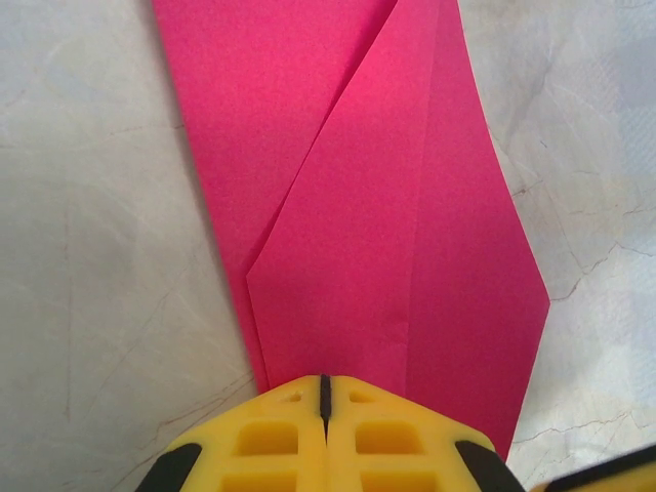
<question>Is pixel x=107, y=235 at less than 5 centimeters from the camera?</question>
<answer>no</answer>
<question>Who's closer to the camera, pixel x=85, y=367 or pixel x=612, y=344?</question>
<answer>Pretty sure it's pixel x=85, y=367.</answer>
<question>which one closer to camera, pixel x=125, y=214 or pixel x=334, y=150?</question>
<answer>Going with pixel x=125, y=214.</answer>
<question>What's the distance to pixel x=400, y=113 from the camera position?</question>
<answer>I'd say 10.6 centimeters.</answer>
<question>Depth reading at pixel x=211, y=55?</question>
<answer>Pixel x=211, y=55 sits about 7.8 centimeters away.</answer>
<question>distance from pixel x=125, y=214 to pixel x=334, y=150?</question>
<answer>About 4.7 centimeters apart.</answer>
